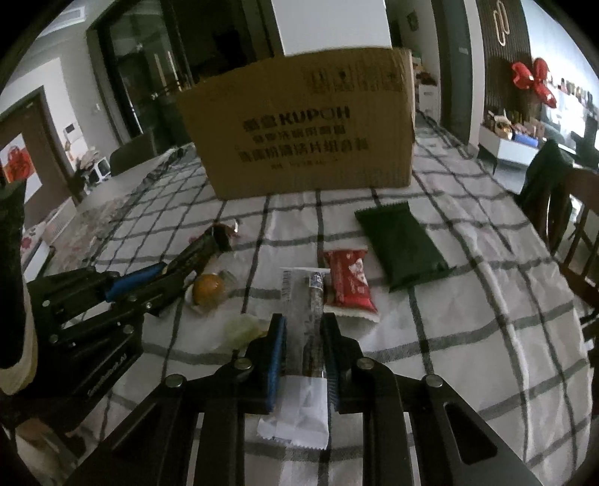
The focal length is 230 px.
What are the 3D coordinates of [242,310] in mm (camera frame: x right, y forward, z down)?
(-43, 156, 38)

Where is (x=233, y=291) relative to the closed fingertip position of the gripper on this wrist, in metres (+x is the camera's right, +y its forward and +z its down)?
(-0.055, 0.040, -0.010)

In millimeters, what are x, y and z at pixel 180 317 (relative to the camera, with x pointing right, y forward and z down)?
(-97, 160, 48)

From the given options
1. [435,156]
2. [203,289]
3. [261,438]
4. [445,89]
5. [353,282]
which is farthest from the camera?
[445,89]

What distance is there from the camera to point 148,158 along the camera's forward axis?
27.20 inches

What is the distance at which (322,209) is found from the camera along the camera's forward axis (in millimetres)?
221

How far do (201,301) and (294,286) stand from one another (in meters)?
0.078

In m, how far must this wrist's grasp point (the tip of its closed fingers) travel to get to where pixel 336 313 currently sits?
0.019

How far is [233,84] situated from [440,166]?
263 millimetres

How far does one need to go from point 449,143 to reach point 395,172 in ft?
0.674

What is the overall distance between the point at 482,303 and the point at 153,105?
81.74 inches

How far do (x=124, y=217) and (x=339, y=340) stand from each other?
0.448 m

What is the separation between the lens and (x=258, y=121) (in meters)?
0.188

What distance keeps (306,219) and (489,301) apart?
171 millimetres

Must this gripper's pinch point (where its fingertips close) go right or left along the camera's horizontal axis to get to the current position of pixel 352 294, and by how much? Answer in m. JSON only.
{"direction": "right", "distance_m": 0.028}

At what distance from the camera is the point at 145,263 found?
8.63 inches

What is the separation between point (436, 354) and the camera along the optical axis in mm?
109

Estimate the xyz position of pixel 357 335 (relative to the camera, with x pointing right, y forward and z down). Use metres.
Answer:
(0.032, 0.129, 0.047)

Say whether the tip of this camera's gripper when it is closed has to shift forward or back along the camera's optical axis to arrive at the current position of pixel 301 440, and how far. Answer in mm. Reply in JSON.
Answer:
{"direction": "back", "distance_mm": 52}

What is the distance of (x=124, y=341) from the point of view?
0.265 ft

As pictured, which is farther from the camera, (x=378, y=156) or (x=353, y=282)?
(x=378, y=156)

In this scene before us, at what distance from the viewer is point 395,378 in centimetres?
6.8

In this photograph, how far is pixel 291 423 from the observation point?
8.0 centimetres

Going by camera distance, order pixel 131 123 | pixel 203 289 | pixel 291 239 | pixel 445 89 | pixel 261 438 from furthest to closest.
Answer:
pixel 445 89
pixel 131 123
pixel 291 239
pixel 203 289
pixel 261 438

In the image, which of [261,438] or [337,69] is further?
[337,69]

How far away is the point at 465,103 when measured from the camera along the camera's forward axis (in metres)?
1.705

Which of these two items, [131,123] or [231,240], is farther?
[131,123]
